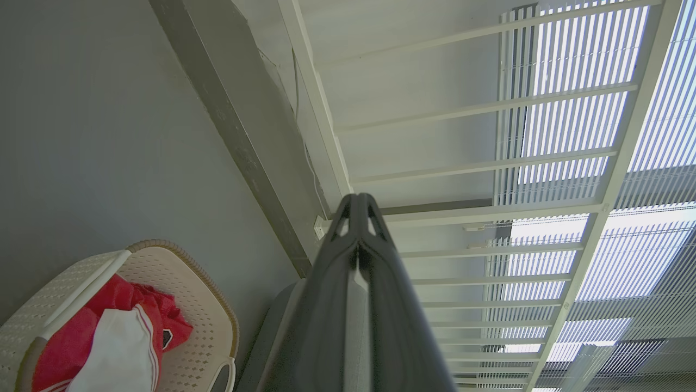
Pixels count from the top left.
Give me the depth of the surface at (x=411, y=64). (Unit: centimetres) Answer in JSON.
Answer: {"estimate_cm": 87.2}
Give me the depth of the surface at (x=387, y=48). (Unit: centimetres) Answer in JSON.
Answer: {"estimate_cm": 62.1}
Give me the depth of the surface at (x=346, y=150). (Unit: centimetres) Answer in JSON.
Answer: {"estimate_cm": 109.7}
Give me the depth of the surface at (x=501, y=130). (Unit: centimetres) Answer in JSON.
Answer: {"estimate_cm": 82.3}
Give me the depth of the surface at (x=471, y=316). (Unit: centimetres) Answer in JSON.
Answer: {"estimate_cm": 130.3}
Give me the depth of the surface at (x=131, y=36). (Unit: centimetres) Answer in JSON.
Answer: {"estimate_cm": 47.9}
